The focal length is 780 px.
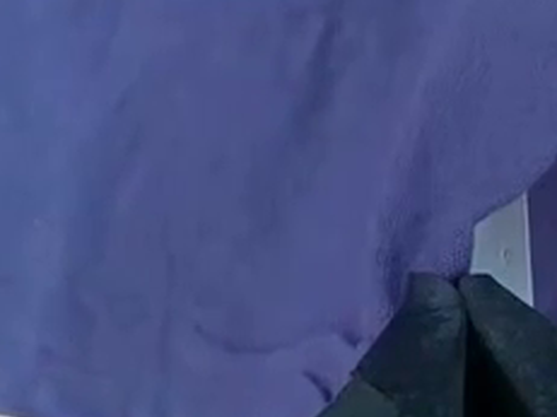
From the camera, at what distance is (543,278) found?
19.6 centimetres

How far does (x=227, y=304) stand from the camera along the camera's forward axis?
0.705 feet

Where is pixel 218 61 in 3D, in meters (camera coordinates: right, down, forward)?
(-0.016, -0.041, 0.219)

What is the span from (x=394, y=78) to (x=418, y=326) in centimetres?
13.0

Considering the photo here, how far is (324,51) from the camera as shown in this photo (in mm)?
212

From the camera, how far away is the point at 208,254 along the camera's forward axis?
0.217 metres

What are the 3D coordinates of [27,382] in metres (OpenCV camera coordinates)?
(-0.067, 0.047, 0.226)

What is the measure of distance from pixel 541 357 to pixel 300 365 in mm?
138

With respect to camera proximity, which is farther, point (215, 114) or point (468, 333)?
point (215, 114)

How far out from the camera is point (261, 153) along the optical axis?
8.46 inches

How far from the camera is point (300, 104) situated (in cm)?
21.3

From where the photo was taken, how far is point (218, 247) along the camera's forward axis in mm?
216

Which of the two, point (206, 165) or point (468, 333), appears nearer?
point (468, 333)

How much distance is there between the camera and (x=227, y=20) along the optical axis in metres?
0.219

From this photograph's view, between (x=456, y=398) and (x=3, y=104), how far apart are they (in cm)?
19.2

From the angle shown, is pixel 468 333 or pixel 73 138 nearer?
pixel 468 333
